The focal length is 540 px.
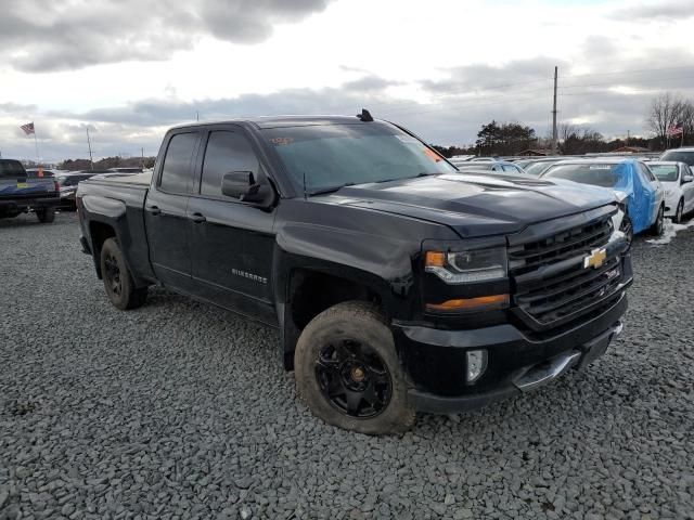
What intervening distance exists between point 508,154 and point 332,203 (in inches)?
2492

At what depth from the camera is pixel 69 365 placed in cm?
434

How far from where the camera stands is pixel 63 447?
3098 mm

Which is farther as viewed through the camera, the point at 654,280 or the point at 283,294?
the point at 654,280

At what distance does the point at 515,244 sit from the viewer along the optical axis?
2.63 metres

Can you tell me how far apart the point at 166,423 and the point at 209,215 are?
1.49 m

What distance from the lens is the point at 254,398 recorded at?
12.0 ft

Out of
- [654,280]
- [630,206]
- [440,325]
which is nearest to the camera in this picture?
[440,325]

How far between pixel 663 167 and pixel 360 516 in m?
12.3

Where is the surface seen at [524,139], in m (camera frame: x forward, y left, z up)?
(64.88, -21.23, 14.48)

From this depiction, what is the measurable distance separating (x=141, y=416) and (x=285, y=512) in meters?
1.40

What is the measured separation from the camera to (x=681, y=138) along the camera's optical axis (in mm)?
58750

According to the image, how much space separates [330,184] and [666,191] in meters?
10.0

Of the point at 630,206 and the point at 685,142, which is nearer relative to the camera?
the point at 630,206

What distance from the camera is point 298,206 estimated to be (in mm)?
3285

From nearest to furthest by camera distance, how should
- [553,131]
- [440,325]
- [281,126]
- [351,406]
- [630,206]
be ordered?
[440,325]
[351,406]
[281,126]
[630,206]
[553,131]

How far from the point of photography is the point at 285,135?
3.80 m

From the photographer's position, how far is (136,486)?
8.94 feet

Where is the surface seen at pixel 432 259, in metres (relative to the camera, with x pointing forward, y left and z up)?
(2.59, -0.41, 0.00)

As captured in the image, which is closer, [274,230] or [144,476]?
[144,476]

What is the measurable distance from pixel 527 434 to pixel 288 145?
7.78ft

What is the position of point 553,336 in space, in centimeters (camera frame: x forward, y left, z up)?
(279, -106, -39)

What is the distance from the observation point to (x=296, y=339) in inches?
136
